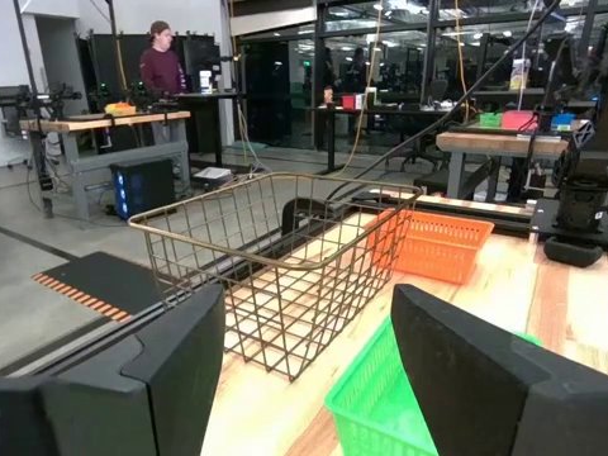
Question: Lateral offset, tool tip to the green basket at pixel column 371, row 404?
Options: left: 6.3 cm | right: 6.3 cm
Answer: right: 6.3 cm

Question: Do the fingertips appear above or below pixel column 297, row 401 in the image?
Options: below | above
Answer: above

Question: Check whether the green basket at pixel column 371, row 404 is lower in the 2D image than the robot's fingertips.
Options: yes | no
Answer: yes

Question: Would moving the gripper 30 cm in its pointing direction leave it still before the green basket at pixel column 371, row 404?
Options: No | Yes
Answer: No

